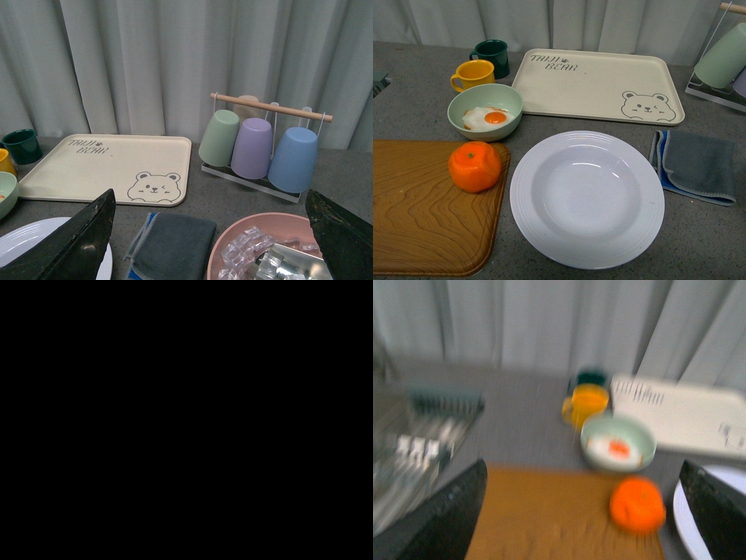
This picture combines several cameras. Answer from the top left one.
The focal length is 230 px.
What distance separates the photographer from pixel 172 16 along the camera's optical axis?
1.765 ft

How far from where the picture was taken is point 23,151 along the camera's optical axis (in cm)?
58.6

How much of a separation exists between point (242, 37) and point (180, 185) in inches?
15.15

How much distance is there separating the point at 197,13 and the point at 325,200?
1.756 ft

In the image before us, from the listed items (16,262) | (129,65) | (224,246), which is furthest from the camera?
(129,65)

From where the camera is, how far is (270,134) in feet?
1.403

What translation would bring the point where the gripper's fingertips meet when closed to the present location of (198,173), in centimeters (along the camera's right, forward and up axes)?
(2.2, 46.5, -5.2)

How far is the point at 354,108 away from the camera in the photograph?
1.956 feet

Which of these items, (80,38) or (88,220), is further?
(80,38)

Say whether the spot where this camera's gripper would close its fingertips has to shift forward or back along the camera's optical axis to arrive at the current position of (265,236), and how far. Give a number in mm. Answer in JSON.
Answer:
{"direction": "forward", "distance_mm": 220}

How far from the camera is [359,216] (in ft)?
1.478

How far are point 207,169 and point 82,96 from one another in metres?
0.393

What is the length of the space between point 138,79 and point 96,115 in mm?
176

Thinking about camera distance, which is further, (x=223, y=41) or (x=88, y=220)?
(x=223, y=41)

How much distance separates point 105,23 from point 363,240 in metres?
0.641

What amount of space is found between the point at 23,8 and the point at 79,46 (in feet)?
0.452

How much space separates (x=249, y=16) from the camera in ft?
1.761

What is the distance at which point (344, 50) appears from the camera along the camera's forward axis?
56.5cm

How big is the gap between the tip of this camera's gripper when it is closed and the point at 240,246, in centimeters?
25.2

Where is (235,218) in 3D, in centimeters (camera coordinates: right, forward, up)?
(9.4, 44.5, -14.5)

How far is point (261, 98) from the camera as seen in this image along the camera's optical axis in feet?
1.988

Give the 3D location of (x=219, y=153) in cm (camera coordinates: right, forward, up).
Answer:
(6.7, 47.6, -2.1)

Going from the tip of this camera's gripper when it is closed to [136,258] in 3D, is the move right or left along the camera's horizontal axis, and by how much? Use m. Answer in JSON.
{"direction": "left", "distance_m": 0.085}

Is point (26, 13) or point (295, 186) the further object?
point (26, 13)

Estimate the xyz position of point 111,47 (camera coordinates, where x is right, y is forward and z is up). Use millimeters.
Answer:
(-191, 589, 245)

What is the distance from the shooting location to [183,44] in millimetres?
565

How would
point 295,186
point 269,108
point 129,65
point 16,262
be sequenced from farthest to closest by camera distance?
point 129,65
point 269,108
point 295,186
point 16,262
